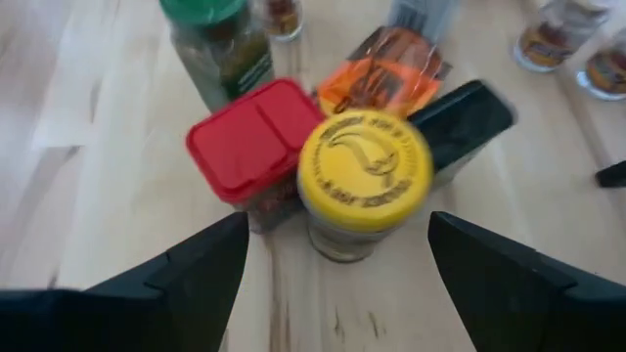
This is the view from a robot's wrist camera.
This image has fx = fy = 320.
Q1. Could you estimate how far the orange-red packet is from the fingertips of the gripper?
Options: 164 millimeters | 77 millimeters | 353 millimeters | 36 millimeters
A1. 164 millimeters

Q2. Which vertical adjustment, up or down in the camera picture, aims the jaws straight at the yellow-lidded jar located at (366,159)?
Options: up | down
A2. up

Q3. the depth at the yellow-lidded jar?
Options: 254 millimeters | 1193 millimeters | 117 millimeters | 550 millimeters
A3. 117 millimeters

